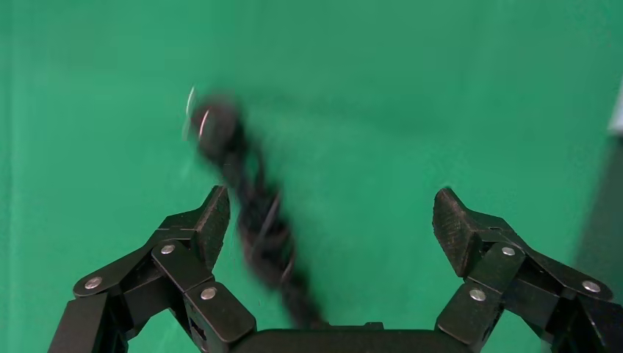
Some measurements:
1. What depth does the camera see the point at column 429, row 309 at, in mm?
266 millimetres.
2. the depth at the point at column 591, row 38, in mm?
223 millimetres.
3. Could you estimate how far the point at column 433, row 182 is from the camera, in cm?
24.8 centimetres.
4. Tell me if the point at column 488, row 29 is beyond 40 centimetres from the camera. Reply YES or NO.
NO.
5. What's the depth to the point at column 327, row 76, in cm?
23.7 centimetres.
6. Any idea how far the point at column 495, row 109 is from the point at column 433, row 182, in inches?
2.7 inches.
